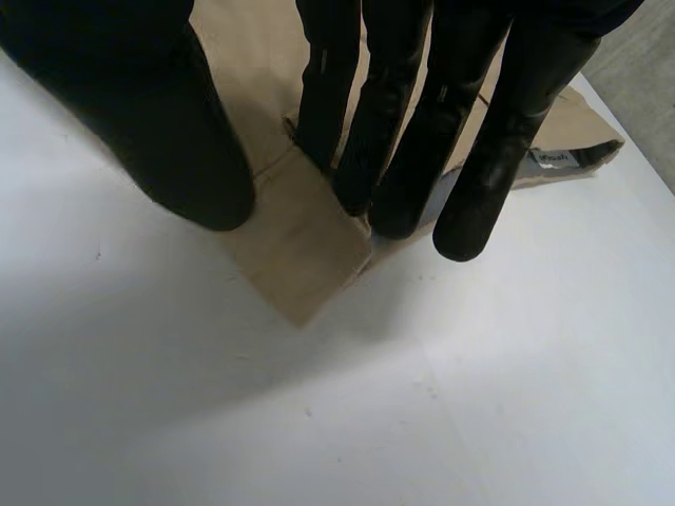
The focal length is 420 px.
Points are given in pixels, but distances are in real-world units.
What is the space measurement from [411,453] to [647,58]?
632 millimetres

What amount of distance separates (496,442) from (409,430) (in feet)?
0.131

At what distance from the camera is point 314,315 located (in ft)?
0.462

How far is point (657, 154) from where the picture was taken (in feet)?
1.736

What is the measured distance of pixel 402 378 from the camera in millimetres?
146

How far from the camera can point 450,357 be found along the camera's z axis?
0.162 meters

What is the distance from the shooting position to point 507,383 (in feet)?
0.563

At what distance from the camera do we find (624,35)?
0.548 metres

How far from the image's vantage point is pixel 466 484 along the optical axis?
13.8 centimetres

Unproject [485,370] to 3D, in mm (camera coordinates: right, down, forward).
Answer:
(62, 49, 168)

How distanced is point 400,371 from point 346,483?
42mm

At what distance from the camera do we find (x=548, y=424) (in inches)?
6.78

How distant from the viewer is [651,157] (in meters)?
0.535

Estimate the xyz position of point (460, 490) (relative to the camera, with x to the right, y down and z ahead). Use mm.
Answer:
(41, 79, 135)

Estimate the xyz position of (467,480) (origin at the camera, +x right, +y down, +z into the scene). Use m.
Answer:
(0.045, 0.078, 0.139)
